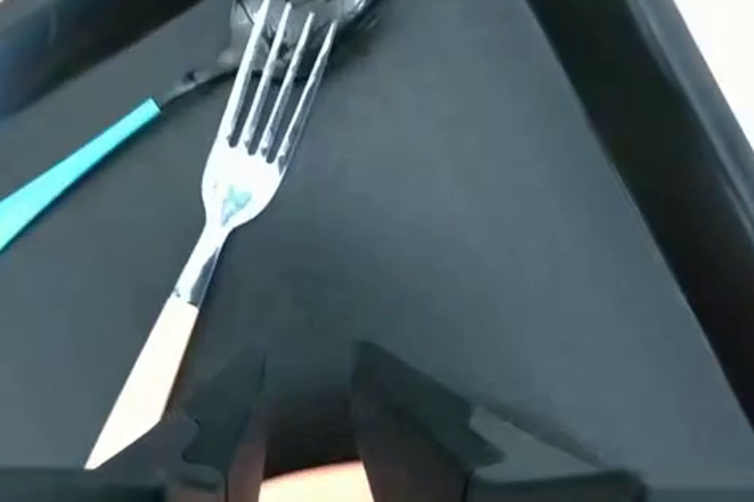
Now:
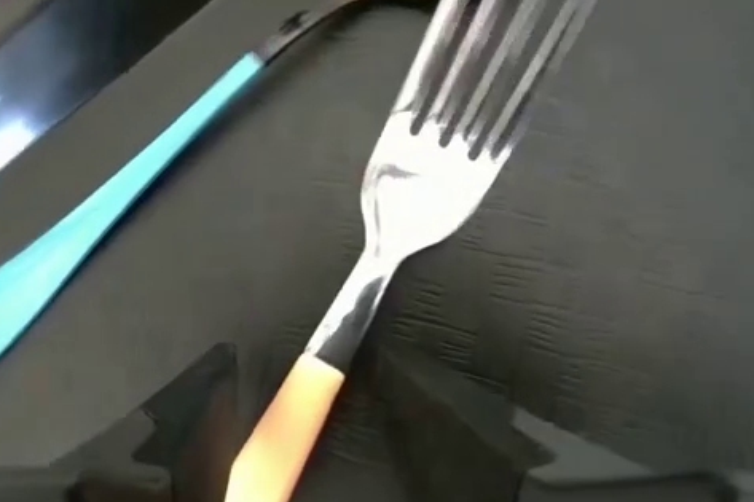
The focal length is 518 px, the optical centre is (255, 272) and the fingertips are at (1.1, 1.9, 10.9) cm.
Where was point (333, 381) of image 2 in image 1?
[191, 314]
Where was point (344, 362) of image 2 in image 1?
[198, 299]
